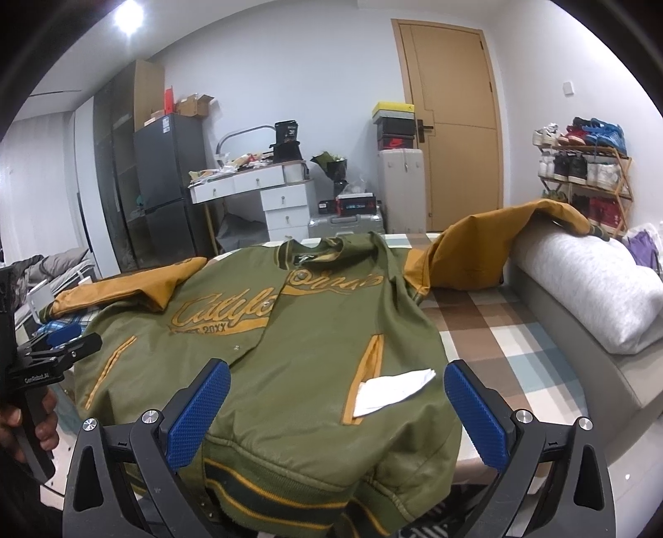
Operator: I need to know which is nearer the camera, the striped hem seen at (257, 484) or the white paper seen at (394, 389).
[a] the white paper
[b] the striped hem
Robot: [b] the striped hem
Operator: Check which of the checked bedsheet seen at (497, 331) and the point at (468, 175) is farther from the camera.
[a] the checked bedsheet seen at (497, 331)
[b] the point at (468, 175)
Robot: [b] the point at (468, 175)
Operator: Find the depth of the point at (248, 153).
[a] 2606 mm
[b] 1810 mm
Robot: [b] 1810 mm
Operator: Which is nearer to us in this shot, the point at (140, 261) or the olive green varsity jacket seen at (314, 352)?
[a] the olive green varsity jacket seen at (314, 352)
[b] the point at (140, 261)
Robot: [a] the olive green varsity jacket seen at (314, 352)
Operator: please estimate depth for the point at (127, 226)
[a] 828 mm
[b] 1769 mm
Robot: [b] 1769 mm
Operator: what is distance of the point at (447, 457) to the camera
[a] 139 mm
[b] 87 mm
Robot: [a] 139 mm
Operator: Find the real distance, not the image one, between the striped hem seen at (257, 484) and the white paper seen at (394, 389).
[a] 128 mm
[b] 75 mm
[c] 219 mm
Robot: [a] 128 mm
